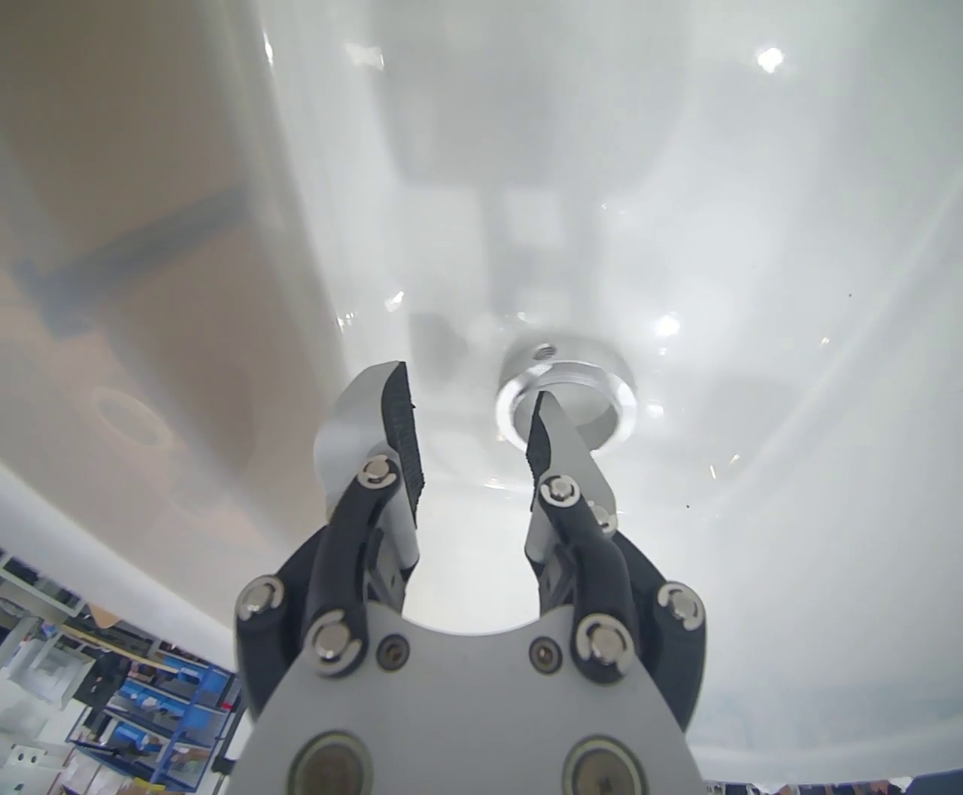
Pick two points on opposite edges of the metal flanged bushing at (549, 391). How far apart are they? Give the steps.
Physical size ≈ 4.8 cm
Endpoints: (498, 389), (635, 395)
Size in pixels = √((635 - 498)² + (395 - 389)²) = 137 px
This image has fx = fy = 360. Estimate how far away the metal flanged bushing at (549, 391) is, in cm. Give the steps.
Distance = focal length × physical size / size in pixels = 360 × 4.8 / 137 = 12.6 cm
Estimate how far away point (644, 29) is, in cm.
6.9
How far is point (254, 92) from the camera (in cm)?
8.6
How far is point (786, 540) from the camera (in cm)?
13.6
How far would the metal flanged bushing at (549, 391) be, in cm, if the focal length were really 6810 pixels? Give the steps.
Distance = focal length × physical size / size in pixels = 6810 × 4.8 / 137 = 238.6 cm
